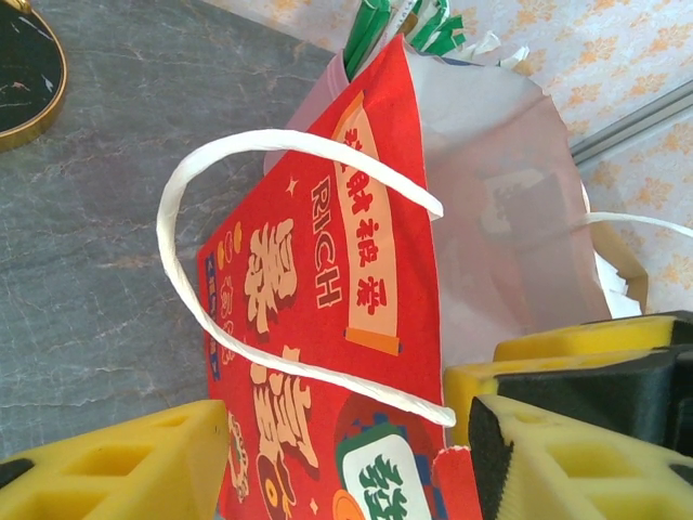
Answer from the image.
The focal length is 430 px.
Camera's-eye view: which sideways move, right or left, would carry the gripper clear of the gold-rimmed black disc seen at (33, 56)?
right
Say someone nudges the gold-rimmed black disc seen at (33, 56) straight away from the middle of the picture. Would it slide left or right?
left
